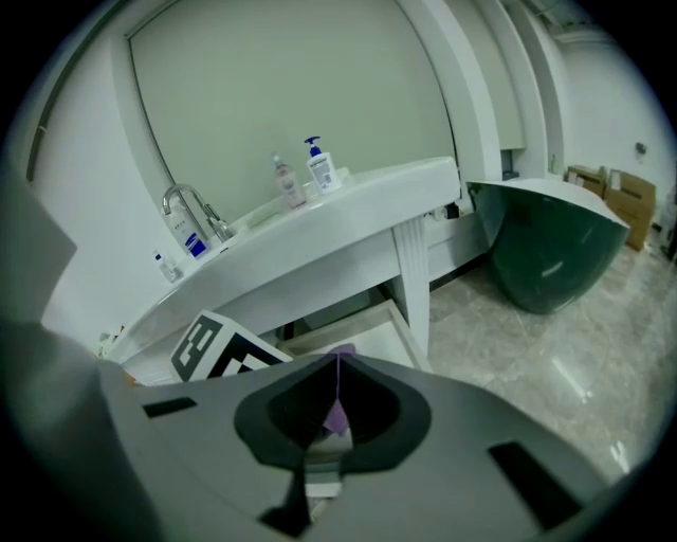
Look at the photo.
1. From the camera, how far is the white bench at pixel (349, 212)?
The camera is 0.137 meters from the white bench at pixel (349, 212).
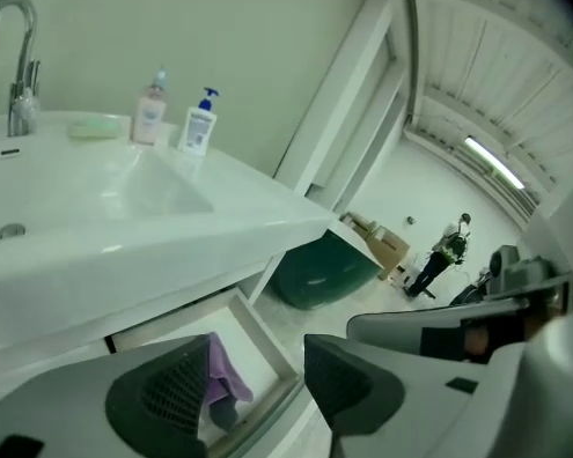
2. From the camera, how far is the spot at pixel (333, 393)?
The camera is 0.057 meters from the spot at pixel (333, 393).
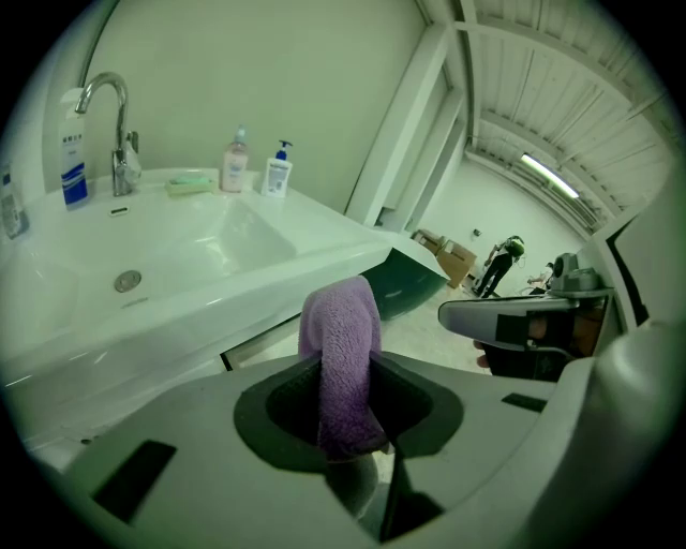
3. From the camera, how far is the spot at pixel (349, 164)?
The camera is 1.039 meters from the spot at pixel (349, 164).
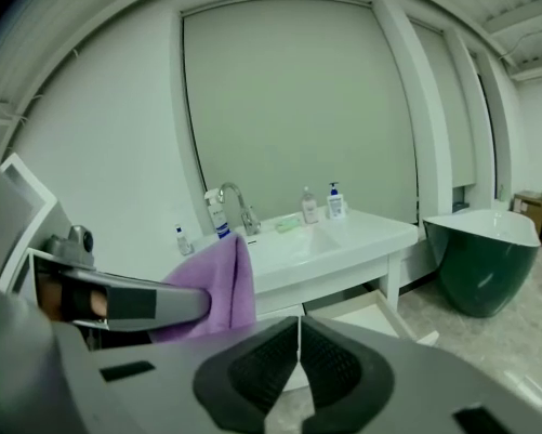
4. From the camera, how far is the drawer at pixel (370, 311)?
The camera is 0.426 meters from the drawer at pixel (370, 311).
